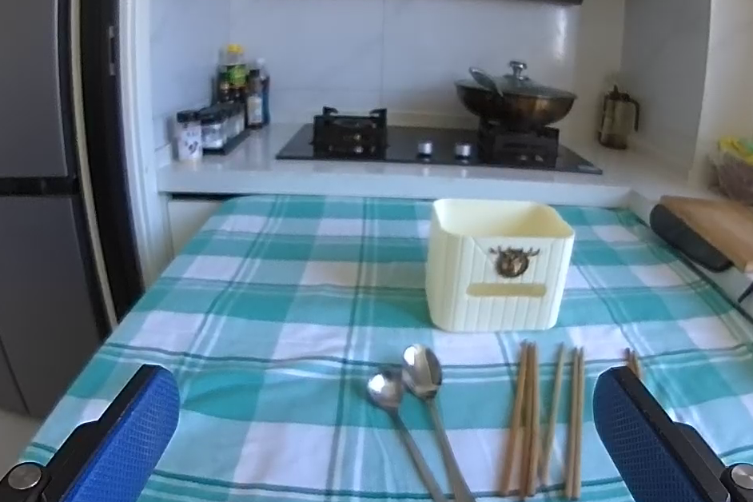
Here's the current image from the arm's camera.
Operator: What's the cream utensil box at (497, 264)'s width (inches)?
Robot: 6.5
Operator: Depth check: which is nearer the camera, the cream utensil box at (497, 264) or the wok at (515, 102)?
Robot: cream utensil box
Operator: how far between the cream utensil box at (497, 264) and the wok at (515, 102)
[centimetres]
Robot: 66.8
